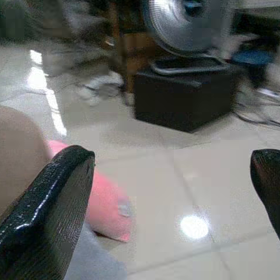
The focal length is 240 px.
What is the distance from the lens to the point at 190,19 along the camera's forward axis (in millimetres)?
1063

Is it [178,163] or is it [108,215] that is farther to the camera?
[178,163]

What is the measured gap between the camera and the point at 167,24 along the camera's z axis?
1.083 m

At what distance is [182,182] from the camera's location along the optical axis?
1.024m

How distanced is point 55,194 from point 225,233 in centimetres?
91.5

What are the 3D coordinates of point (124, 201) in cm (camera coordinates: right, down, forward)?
(-6.0, 23.4, 90.4)

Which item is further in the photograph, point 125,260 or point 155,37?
point 155,37

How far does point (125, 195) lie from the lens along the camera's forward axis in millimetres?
979

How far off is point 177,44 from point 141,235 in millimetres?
865

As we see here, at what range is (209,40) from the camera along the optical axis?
1113 millimetres

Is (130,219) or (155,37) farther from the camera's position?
(155,37)

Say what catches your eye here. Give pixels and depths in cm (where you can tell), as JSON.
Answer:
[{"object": "sofa", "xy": [3, 158]}, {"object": "pink pillow", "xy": [102, 205], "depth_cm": 77.5}]

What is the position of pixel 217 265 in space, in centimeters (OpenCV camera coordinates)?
(25.8, 42.0, 77.3)

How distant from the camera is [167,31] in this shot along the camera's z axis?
1094mm

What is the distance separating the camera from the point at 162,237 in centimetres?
85.2

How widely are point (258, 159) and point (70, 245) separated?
7.7 cm

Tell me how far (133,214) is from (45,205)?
90.2 cm

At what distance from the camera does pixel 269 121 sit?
1.332 m
